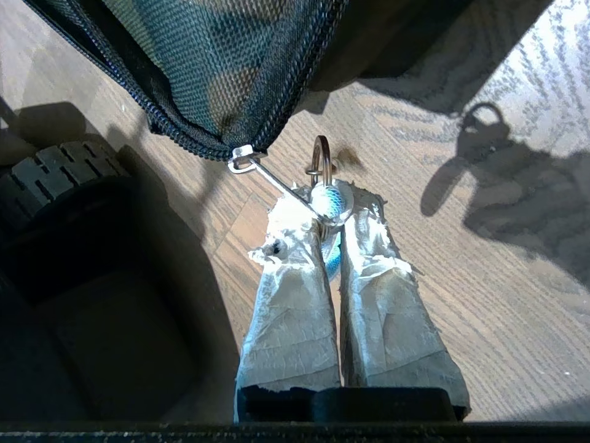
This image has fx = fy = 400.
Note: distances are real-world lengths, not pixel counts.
Input: How far are point <402, 136> and point <460, 170> from each other?
Output: Roughly 4cm
Input: Can you tell me whether point <460, 170> or point <132, 346> is closer to the camera?
Output: Point <460, 170>
Input: From the viewpoint of this shot, is point <525, 254> under 60cm away?
Output: Yes
Input: Is point <402, 136> at less than 21cm from the camera?
Output: No
Input: distance from point <132, 346> to point <525, 254>?
Output: Roughly 39cm
